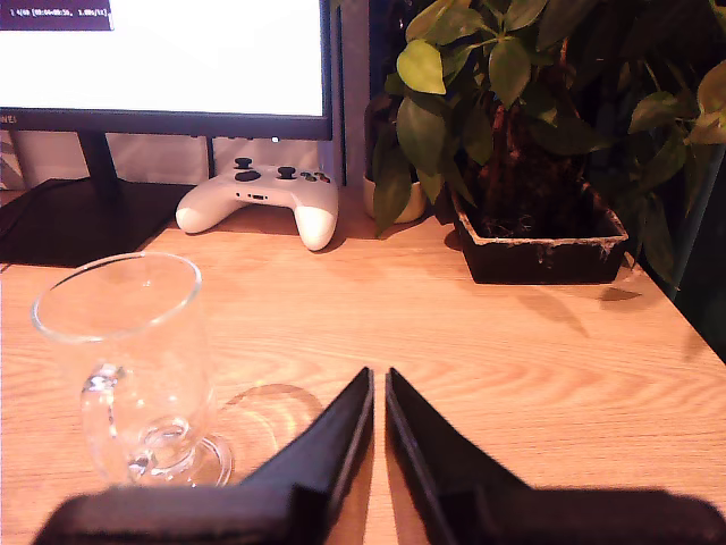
Q1. Looking at this photo, would you say the point at (348, 428) is nearer to the camera than the point at (38, 228)? Return a boolean.
A1. True

Q2. What's the camera depth reading for the point at (150, 52), in mm?
A2. 394mm

Q3. Answer this for the image: the point at (227, 300) closer to the camera than the point at (410, 457)? Return a boolean.
A3. False

Q4. How far into the scene is the point at (187, 127), counting from the camera, in mm?
A4. 422mm

